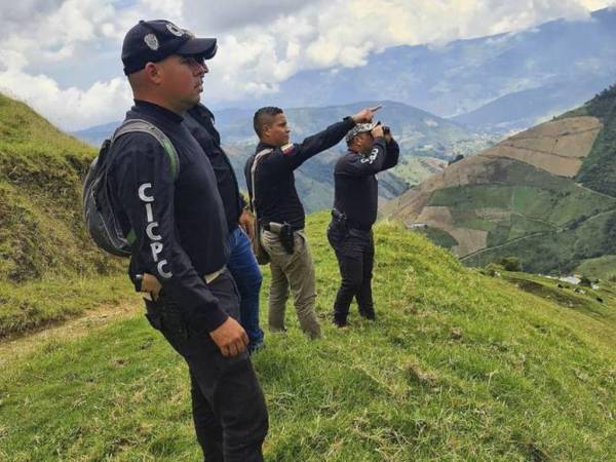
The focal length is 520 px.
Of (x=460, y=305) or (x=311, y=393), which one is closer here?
(x=311, y=393)

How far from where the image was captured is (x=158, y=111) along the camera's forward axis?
352cm

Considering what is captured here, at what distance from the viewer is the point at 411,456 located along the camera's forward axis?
4.61 m

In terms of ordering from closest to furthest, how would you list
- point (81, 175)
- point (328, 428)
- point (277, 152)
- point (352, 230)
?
point (328, 428) → point (277, 152) → point (352, 230) → point (81, 175)

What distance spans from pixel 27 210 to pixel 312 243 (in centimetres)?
995

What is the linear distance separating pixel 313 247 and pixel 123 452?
14194mm

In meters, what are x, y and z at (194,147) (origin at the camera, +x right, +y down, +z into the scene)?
(-0.81, -0.60, 3.70)

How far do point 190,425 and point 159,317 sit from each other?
98.6 inches

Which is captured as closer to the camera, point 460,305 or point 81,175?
point 460,305

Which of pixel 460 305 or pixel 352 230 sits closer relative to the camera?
pixel 352 230

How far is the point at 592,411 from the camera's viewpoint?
6.82 m

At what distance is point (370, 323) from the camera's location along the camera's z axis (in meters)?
8.73

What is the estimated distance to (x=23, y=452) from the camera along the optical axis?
598 centimetres

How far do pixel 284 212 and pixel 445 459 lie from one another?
3571mm

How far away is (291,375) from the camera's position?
597cm

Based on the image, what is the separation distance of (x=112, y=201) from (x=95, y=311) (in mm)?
10539

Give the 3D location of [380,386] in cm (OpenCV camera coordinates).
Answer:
(78, 168, 558)

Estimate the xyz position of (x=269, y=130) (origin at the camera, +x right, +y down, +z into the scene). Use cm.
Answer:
(-47, -123, 637)

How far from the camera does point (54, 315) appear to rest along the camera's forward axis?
12016 millimetres

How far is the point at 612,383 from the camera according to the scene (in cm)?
866

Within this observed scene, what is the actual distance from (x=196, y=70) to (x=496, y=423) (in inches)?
169

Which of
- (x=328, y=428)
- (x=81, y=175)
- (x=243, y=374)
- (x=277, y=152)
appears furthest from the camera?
(x=81, y=175)

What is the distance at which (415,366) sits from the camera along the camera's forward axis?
6.00 m
